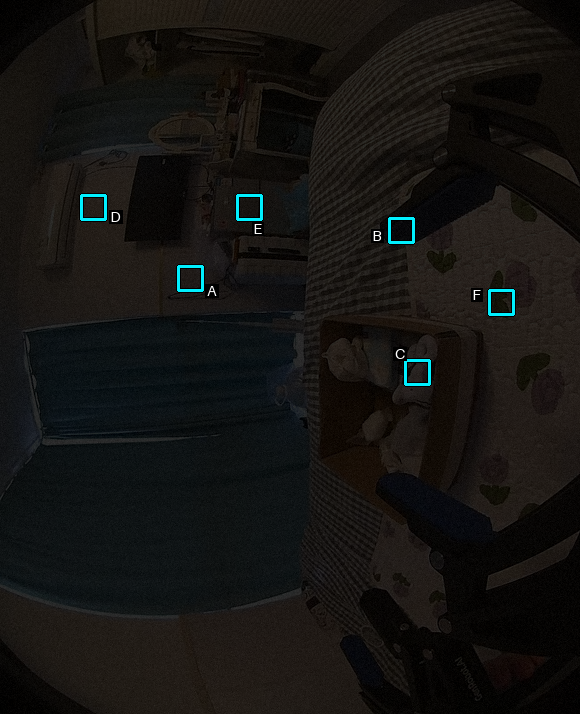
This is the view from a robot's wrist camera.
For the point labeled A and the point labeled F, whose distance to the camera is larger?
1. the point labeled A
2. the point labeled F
1
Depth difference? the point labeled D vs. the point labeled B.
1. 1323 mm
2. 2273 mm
1
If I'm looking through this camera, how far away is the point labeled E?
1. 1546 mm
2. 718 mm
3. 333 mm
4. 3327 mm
1
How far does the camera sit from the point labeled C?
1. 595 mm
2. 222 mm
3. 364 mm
2
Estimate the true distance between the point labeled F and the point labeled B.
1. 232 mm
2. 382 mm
1
